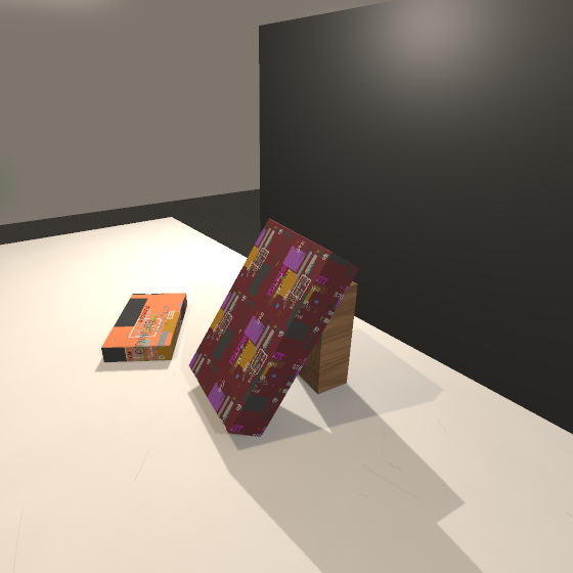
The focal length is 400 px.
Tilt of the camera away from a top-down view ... 64 deg
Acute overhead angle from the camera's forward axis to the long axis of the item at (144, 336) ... 6 deg
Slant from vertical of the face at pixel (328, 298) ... 0 deg
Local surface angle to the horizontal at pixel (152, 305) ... 0 deg
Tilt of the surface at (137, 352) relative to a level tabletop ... 89 deg
